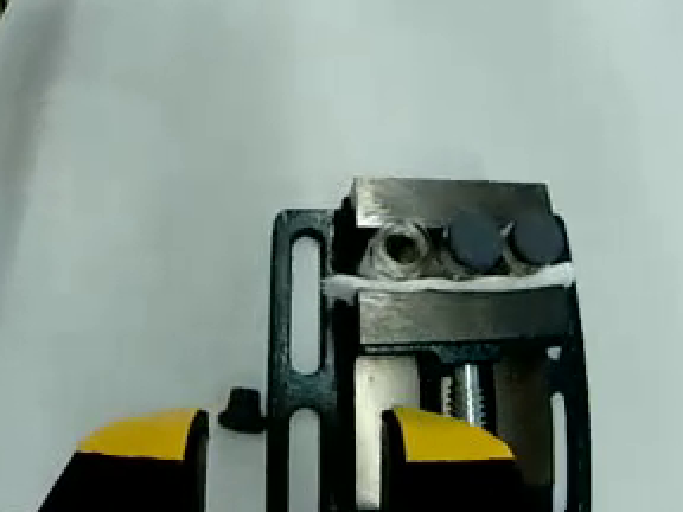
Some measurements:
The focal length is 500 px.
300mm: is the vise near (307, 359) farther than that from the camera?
No.

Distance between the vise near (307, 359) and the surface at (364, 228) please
Roughly 61mm.

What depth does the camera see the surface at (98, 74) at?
Roughly 231mm.

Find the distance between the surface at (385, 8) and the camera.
Roughly 266mm.

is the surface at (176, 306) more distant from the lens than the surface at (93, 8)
No.

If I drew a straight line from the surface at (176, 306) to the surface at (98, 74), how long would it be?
Roughly 135mm.

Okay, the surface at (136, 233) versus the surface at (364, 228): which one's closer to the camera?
The surface at (364, 228).

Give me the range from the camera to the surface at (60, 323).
Roughly 192mm.

